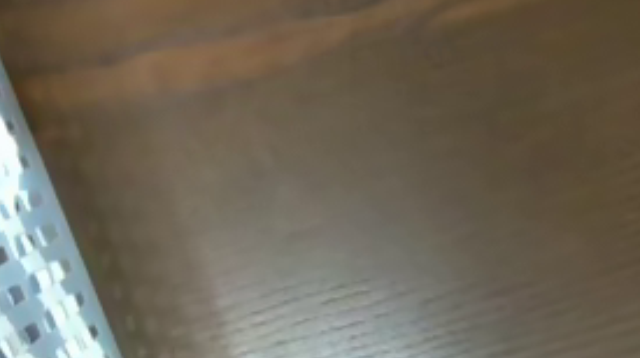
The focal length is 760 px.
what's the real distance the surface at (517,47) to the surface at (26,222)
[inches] Approx. 7.4 inches
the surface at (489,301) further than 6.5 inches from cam Yes
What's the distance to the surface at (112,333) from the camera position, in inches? Approx. 12.7 inches
